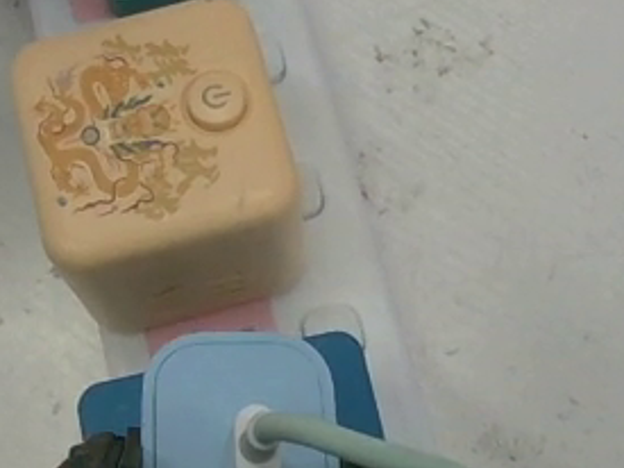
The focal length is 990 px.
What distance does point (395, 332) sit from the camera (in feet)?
0.865

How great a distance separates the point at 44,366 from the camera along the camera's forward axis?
0.930 ft

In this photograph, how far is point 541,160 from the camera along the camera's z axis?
31.4 centimetres

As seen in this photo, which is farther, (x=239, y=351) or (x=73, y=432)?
(x=73, y=432)

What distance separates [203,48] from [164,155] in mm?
27

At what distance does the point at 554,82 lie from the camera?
0.324 meters

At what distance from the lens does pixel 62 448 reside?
275 millimetres

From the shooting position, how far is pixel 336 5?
331mm

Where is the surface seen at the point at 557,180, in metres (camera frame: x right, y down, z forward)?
(0.075, -0.016, 0.312)

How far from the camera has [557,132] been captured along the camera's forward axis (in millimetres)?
318

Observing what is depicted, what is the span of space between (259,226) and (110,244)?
3.2 centimetres

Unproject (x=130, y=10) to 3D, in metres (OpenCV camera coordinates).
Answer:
(-0.052, -0.063, 0.284)

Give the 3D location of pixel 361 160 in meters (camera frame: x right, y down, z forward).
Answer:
(0.015, -0.022, 0.312)

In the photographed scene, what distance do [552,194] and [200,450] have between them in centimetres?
20.3

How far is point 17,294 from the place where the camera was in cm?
29.1

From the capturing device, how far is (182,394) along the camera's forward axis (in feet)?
0.449

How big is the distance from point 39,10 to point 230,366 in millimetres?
185

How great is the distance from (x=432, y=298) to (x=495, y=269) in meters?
0.022

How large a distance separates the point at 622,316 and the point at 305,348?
180mm
